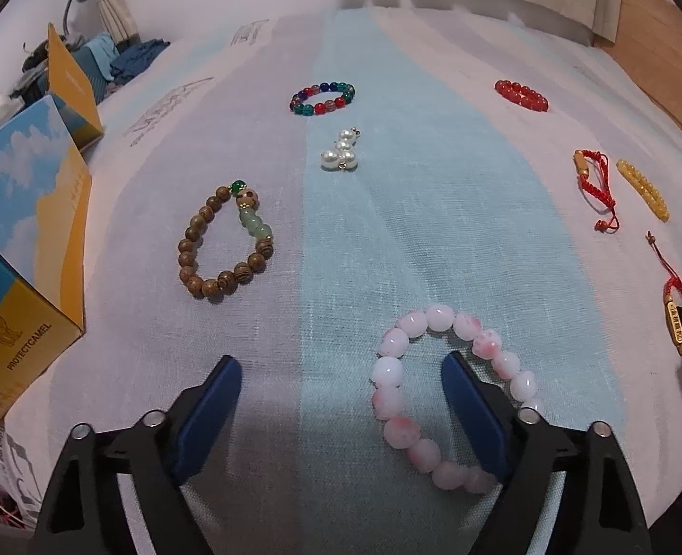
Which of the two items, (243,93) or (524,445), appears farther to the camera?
(243,93)

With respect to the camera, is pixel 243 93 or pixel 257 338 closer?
pixel 257 338

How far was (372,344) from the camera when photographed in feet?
0.345

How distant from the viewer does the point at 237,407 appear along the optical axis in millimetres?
94

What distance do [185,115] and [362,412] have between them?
1.125ft

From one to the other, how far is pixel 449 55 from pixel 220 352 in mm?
534

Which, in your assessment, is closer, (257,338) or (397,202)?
(257,338)

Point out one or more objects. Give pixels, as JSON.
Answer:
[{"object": "pink bead bracelet", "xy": [442, 397]}]

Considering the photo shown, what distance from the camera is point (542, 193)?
0.469 ft

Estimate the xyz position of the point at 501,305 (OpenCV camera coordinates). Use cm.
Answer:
(6.7, 1.1, 10.9)

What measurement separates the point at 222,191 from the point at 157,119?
0.271 meters

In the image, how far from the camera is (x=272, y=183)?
15.9cm

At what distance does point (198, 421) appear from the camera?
0.071m

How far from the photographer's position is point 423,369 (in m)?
0.099

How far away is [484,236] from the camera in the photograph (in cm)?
12.8

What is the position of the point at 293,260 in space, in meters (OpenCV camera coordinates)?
(-0.021, -0.007, 0.128)

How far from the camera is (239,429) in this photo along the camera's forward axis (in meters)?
0.090

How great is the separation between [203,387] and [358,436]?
54mm
